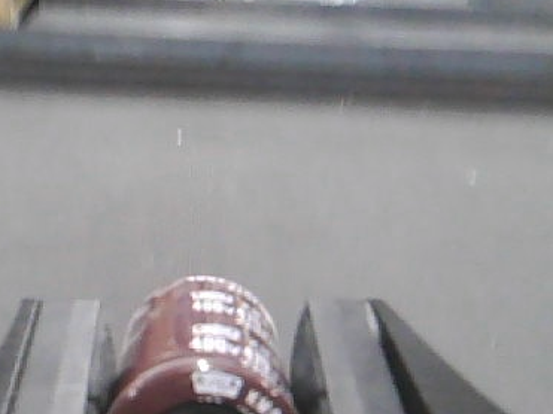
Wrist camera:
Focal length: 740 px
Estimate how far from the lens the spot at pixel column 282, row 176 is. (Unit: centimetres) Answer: 72.3
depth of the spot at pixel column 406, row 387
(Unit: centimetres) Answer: 9.5
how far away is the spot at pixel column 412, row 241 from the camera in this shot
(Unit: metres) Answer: 0.655
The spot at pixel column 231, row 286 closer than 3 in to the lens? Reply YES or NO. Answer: NO
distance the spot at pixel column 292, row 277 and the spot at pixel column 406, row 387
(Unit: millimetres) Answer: 500
